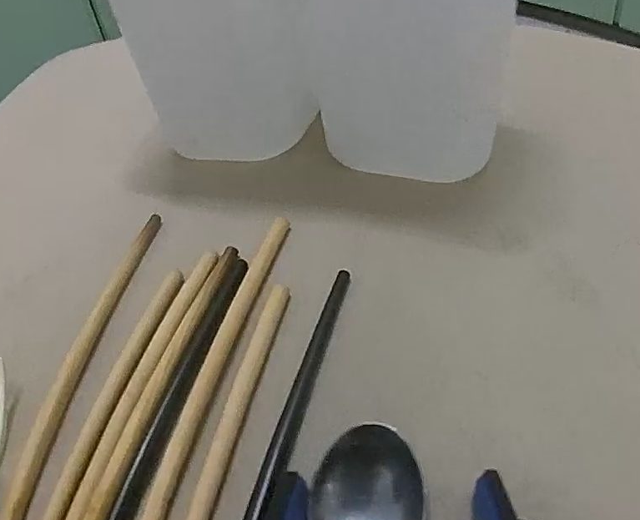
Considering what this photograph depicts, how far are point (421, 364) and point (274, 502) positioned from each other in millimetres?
59

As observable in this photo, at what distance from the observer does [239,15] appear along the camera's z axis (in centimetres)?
16.4

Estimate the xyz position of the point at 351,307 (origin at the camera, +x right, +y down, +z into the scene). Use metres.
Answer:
(0.010, 0.015, 0.157)

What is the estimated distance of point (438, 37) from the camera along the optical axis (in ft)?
0.48

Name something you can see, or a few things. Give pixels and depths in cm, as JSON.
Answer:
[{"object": "metal spoon", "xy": [365, 510], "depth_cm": 10.7}, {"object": "white two-compartment utensil holder", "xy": [324, 9], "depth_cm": 15.4}]

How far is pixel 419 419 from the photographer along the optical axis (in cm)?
12.9

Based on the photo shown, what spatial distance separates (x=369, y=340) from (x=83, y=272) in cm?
11.9

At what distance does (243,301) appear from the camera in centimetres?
16.2

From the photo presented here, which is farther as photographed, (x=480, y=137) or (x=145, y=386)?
(x=480, y=137)

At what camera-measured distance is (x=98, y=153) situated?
9.81 inches

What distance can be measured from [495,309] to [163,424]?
105 millimetres

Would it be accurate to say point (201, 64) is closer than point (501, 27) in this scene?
No

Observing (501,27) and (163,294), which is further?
(163,294)

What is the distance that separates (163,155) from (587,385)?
0.661 ft

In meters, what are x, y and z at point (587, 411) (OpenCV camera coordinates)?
(0.073, 0.039, 0.121)

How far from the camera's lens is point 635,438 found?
11.3cm

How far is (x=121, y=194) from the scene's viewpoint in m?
0.22

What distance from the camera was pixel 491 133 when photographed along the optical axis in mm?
177
